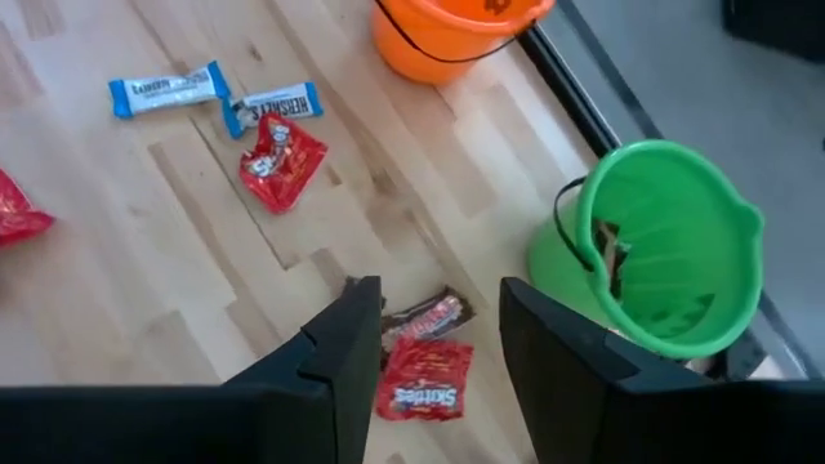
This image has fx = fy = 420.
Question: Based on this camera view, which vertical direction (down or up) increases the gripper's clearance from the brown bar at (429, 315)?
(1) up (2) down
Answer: (1) up

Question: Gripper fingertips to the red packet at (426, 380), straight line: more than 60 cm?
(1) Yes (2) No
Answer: (2) No

